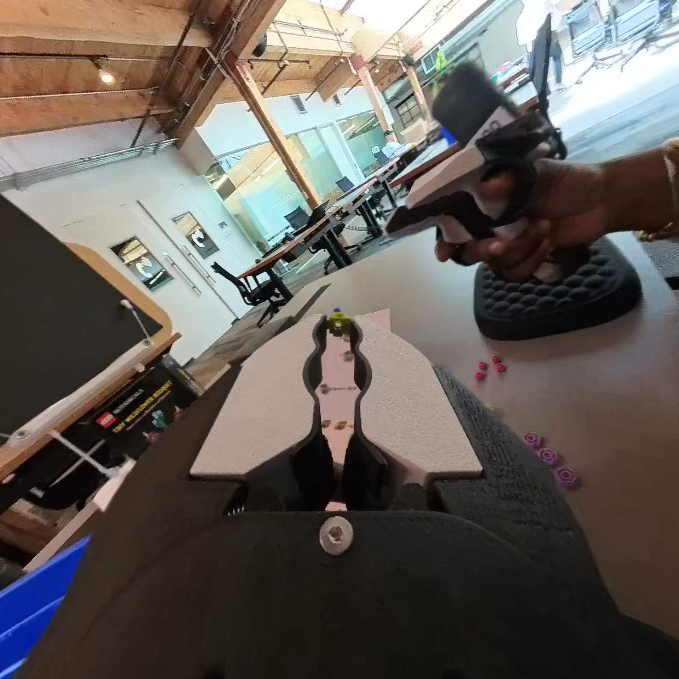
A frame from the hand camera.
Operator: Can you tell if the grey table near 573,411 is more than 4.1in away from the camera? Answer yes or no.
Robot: yes
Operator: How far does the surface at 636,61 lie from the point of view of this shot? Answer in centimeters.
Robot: approx. 377.5cm
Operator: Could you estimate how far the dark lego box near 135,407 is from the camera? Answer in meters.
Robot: approx. 0.387m
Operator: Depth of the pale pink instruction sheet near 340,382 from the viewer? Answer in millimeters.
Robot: approx. 305mm
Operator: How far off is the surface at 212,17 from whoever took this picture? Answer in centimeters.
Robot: approx. 355.7cm
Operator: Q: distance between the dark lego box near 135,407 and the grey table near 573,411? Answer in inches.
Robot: approx. 18.7in
